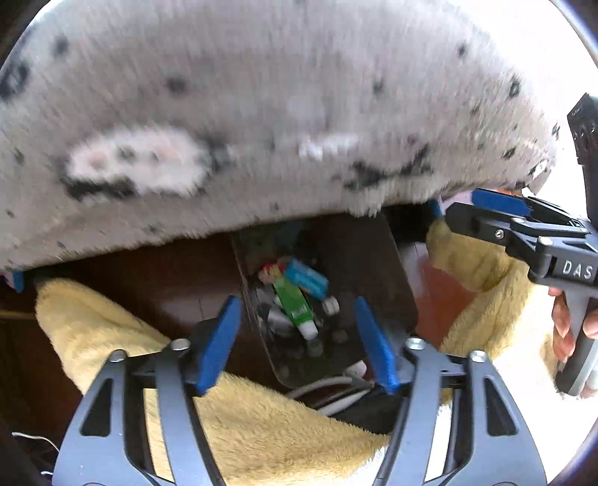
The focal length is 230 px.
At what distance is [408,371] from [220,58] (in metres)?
0.133

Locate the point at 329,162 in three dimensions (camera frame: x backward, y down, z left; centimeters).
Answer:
(-15.0, -5.3, -2.0)

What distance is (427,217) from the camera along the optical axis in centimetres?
45.7

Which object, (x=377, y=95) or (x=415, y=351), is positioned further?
(x=377, y=95)

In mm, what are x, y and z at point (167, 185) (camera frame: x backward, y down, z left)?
(-120, -33, 80)

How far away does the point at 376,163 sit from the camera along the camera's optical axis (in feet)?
0.533

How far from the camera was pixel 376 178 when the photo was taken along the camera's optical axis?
181 mm

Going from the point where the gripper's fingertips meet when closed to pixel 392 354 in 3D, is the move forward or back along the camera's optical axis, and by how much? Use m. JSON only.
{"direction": "back", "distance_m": 0.061}

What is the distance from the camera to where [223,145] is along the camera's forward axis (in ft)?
0.360

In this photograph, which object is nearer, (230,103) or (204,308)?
(230,103)

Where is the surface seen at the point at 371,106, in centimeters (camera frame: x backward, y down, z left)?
(-10.8, -7.4, -4.0)

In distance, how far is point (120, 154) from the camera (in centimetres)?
8.4

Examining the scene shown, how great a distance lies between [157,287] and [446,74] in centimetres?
52.5

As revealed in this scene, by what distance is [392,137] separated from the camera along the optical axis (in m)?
0.136

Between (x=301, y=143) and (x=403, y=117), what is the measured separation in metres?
0.068

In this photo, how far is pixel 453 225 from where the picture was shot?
0.380 ft

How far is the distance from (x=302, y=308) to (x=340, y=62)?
0.386 m

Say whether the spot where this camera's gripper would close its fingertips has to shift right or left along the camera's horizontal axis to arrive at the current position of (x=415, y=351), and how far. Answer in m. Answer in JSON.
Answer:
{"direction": "right", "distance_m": 0.041}

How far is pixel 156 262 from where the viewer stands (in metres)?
0.410

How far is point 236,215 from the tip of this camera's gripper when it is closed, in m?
0.089

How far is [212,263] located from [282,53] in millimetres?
429

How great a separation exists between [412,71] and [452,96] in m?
0.044

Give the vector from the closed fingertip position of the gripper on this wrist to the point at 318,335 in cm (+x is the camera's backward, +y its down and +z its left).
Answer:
(-26.7, 13.9, -3.5)

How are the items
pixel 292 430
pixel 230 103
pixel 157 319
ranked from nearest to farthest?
pixel 230 103 → pixel 292 430 → pixel 157 319

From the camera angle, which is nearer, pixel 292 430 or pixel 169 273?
pixel 292 430

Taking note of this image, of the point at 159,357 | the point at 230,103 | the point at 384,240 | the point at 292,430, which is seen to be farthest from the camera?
the point at 384,240

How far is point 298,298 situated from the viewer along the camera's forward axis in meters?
0.415
